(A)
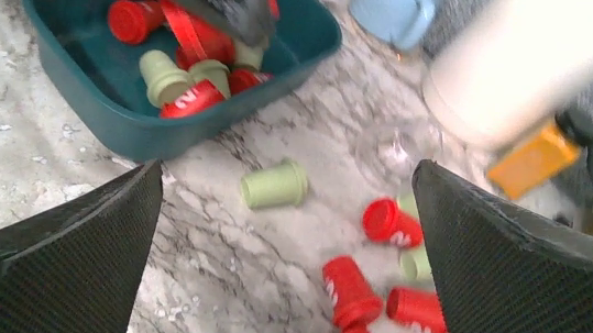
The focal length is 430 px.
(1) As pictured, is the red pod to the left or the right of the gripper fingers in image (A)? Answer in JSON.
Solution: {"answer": "right"}
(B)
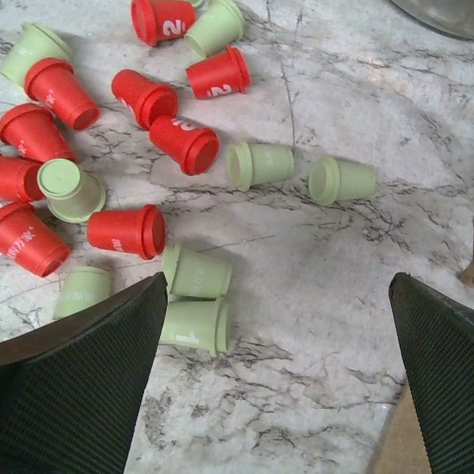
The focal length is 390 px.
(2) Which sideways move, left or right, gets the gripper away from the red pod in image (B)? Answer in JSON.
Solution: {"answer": "right"}
